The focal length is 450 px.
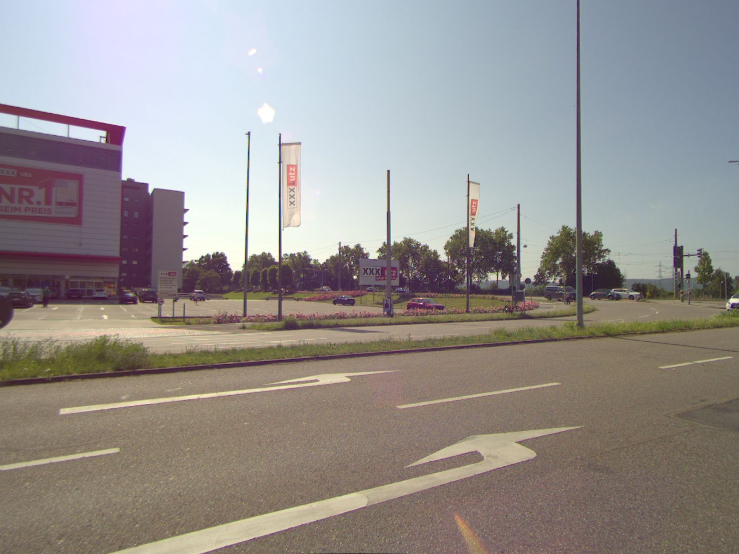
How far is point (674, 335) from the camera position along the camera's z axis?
13.6 metres

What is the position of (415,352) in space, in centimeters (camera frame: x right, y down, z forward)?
(99, 155, 973)

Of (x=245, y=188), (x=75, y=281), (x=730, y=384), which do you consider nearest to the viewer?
(x=730, y=384)

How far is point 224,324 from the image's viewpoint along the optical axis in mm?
22951

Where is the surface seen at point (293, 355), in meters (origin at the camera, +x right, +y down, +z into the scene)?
(-1.46, 1.45, 8.64)

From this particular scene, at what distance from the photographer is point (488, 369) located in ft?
26.1

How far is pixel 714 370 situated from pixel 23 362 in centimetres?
1173

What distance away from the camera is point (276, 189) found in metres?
28.2

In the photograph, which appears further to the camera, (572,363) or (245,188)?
(245,188)

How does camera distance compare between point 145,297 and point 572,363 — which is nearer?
point 572,363

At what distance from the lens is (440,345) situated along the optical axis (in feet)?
34.5

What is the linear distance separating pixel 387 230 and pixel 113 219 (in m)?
61.8

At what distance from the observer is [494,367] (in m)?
8.16

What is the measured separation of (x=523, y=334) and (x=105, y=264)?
77.9 metres

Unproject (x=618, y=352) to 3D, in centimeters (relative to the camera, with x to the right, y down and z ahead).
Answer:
(551, 161, 1022)

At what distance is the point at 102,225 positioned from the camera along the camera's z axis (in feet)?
242

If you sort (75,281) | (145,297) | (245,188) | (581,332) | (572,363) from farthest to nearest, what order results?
(75,281) → (145,297) → (245,188) → (581,332) → (572,363)

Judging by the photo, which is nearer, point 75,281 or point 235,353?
point 235,353

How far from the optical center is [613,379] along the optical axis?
7.30 meters

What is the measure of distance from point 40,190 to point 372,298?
5457 centimetres

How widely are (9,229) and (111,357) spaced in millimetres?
78543

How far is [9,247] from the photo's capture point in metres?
67.3

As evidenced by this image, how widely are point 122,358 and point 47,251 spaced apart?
72165mm
